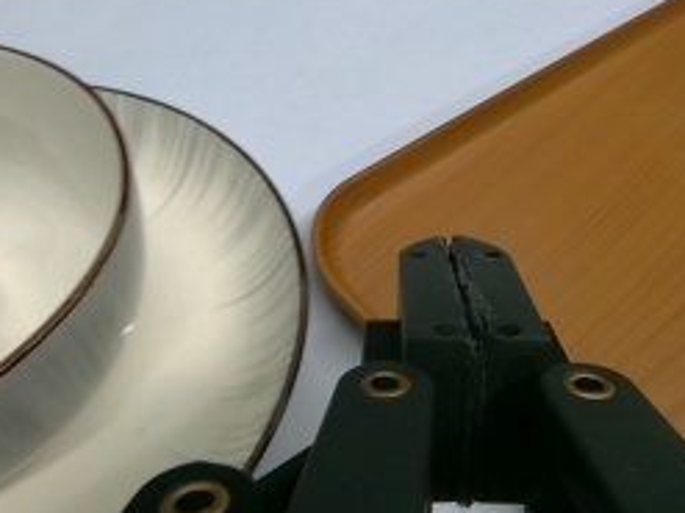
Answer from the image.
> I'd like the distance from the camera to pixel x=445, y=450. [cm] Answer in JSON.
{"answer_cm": 8.2}
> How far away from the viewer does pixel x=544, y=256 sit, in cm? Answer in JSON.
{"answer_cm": 21.2}
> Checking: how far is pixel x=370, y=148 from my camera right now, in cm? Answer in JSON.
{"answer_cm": 25.1}
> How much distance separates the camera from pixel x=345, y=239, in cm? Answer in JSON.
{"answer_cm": 21.4}
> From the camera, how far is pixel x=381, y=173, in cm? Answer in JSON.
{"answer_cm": 22.6}
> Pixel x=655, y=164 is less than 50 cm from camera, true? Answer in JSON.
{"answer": true}
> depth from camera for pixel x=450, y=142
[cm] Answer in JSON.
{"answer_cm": 24.3}
